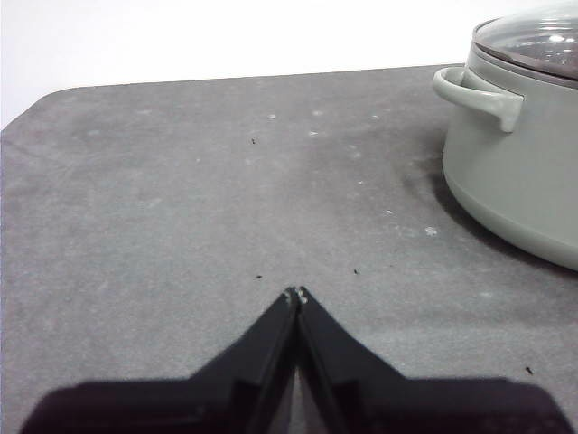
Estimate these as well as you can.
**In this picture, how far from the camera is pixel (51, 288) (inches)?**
11.9 inches.

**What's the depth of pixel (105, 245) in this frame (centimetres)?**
34.2 centimetres.

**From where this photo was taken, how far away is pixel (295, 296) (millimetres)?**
124 millimetres.

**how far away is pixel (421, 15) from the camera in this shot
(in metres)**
0.732 metres.

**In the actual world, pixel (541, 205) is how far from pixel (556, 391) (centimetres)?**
11.8 centimetres.

